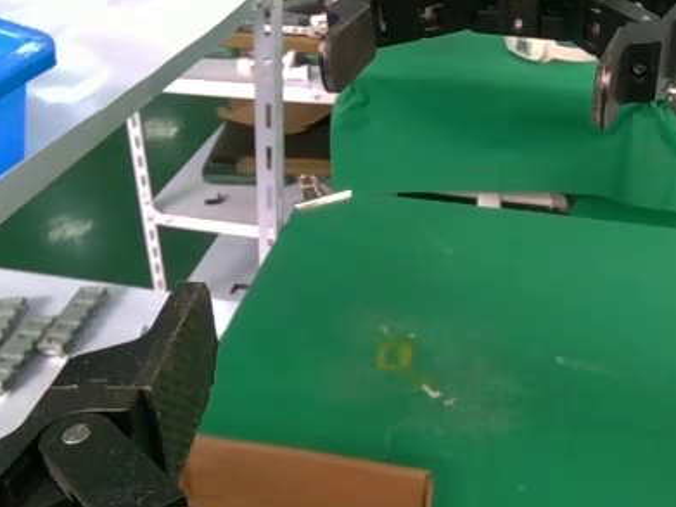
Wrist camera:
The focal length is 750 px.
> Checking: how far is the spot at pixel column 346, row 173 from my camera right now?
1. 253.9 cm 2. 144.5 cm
2.
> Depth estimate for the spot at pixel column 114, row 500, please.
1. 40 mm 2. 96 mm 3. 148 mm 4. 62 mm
2.
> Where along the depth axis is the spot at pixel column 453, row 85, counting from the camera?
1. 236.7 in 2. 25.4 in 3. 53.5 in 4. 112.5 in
3.
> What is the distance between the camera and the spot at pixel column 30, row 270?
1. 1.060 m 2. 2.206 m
2.
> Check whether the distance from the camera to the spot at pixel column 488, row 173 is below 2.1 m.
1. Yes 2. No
1.
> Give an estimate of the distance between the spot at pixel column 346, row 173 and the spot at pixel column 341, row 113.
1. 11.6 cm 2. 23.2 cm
1.
